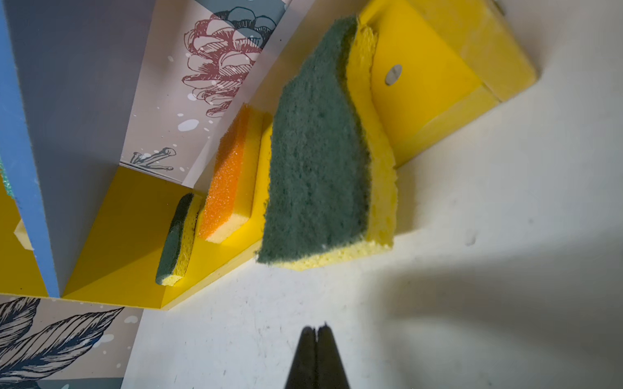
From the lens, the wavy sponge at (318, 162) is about 11.5 cm away.
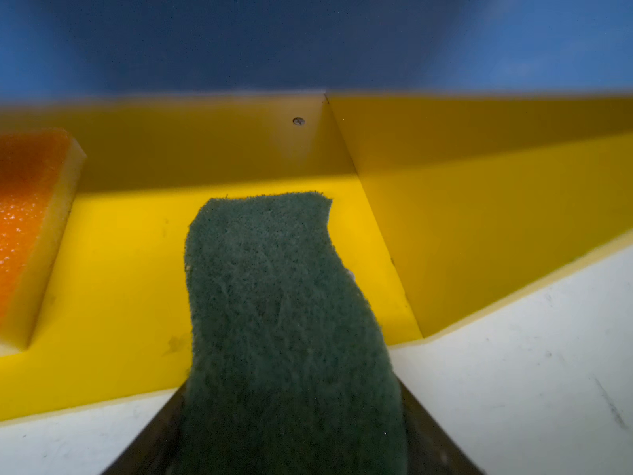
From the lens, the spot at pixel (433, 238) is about 12.1 cm away.
